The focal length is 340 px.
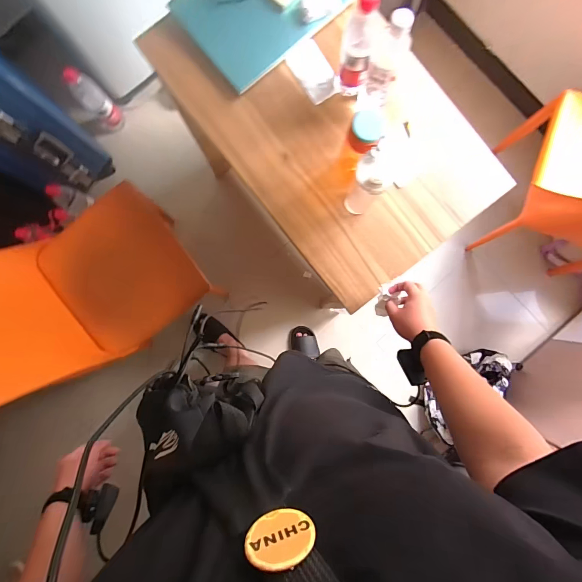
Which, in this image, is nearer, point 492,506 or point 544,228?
point 492,506

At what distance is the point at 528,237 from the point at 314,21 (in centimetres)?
147.7

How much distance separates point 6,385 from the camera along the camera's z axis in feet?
2.760

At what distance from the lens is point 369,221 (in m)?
0.788

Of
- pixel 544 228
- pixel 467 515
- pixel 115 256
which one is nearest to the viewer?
pixel 467 515

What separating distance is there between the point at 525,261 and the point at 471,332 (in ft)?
1.665

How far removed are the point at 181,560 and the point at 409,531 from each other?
0.139 meters

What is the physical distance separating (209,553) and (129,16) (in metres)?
1.702

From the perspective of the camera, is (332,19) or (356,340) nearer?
(332,19)

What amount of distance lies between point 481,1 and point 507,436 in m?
2.091

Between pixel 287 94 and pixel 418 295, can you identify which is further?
pixel 287 94

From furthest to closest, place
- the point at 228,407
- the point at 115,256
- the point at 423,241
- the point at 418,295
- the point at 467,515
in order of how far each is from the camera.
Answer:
1. the point at 115,256
2. the point at 423,241
3. the point at 418,295
4. the point at 228,407
5. the point at 467,515

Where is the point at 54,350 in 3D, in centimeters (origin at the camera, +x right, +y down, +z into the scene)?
(-67.6, 17.5, 97.9)

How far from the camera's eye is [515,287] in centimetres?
182.9

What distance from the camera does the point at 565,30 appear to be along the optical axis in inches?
59.43

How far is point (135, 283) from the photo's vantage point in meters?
1.150

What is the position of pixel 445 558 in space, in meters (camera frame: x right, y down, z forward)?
(0.083, 0.143, 0.173)

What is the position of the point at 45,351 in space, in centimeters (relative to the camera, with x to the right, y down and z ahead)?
(-68.8, 17.4, 95.8)

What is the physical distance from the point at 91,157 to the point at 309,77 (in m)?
1.067

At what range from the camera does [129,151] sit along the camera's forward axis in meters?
1.676

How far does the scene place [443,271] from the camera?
1.600 meters

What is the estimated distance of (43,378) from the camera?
92.3 centimetres

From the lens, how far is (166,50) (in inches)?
31.15
